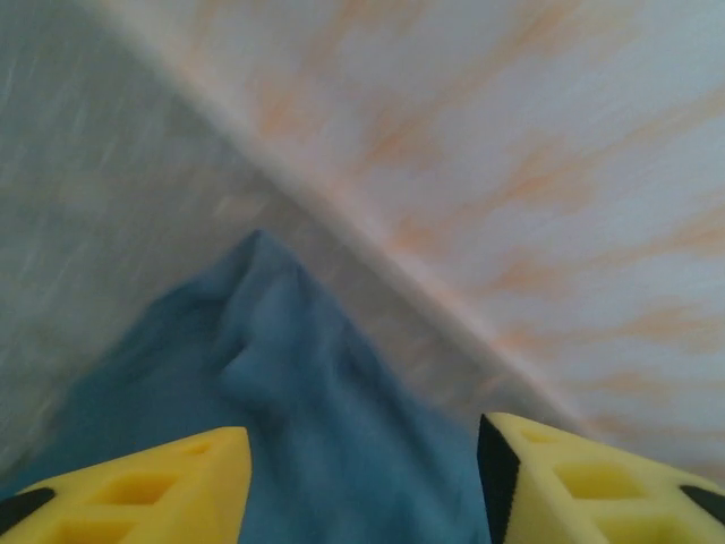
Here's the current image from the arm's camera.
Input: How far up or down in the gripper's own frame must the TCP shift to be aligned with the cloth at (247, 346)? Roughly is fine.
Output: 11cm down
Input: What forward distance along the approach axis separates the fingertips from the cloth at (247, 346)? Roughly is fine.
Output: 19cm
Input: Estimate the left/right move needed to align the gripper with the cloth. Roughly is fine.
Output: 8cm to the left
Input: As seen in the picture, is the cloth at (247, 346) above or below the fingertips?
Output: above
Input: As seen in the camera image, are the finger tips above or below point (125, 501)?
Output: above
